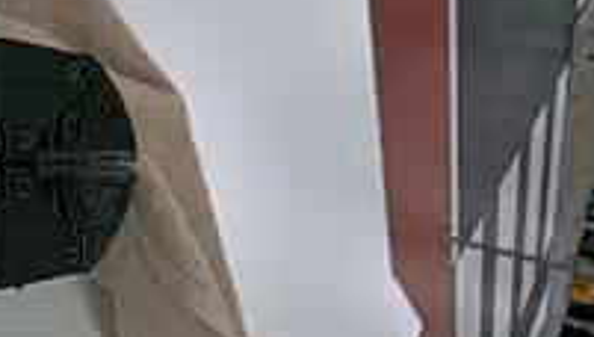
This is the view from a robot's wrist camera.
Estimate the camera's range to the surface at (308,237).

26.0 inches

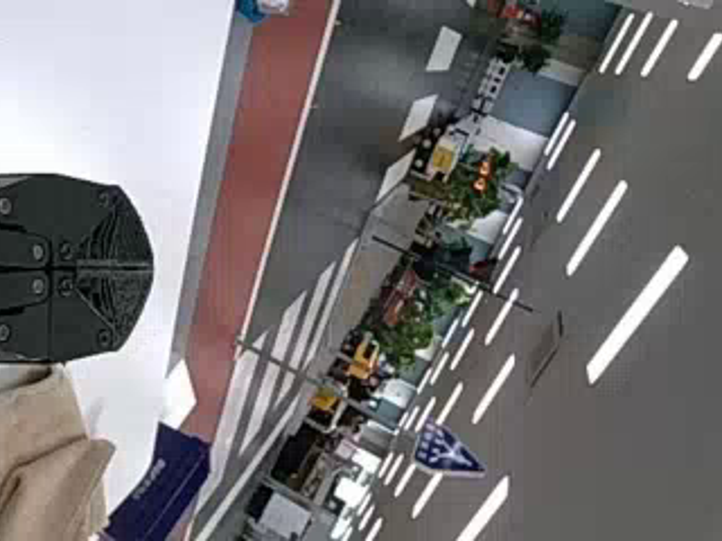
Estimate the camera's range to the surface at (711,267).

131.6 inches

